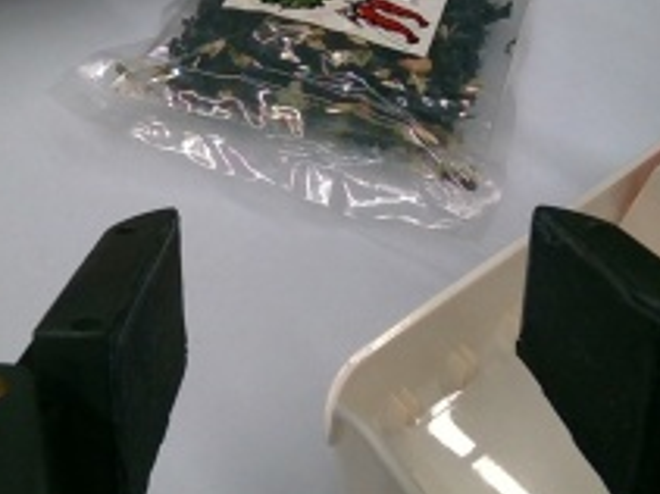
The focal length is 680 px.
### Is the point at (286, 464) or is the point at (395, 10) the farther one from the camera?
The point at (395, 10).

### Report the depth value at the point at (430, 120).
29 cm.

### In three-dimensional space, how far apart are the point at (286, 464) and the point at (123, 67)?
20 cm.

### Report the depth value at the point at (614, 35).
35 cm.

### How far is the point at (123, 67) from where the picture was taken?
31 cm.

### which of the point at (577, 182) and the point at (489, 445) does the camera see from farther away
The point at (577, 182).

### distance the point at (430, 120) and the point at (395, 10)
7 cm.

